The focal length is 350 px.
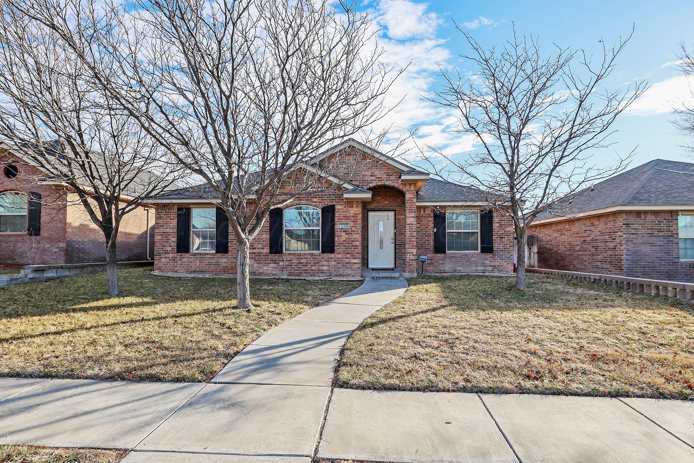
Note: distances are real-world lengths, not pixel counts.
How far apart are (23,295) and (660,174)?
21.2 metres

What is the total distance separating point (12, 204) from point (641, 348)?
19.1 metres

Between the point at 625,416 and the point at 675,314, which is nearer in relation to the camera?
the point at 625,416

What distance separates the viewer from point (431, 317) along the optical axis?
657cm

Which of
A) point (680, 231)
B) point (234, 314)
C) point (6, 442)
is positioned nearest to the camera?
point (6, 442)

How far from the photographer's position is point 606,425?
3.04m

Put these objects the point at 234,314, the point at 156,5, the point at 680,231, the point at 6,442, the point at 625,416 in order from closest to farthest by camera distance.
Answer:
the point at 6,442
the point at 625,416
the point at 156,5
the point at 234,314
the point at 680,231

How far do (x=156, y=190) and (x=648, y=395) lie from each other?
10.3m

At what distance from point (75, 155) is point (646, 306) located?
12.6 meters

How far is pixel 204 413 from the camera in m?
3.17

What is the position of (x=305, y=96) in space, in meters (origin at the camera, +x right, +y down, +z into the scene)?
(-0.78, -2.53, 6.56)

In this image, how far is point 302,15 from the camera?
6.04m

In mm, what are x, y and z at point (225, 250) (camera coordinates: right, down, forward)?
(-4294, 669, 12445)

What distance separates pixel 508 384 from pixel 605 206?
11.5 meters

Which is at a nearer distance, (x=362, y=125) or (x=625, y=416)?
(x=625, y=416)

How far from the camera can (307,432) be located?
2.87 metres

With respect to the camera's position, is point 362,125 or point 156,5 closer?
point 156,5

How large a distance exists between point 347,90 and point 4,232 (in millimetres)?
15112

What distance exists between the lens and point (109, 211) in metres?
8.08

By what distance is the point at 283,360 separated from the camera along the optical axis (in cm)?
453

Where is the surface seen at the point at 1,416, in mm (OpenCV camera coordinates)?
(-3045, 1628, 3098)

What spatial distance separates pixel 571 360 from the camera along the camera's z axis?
14.7ft

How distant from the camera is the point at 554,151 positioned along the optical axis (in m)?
9.07
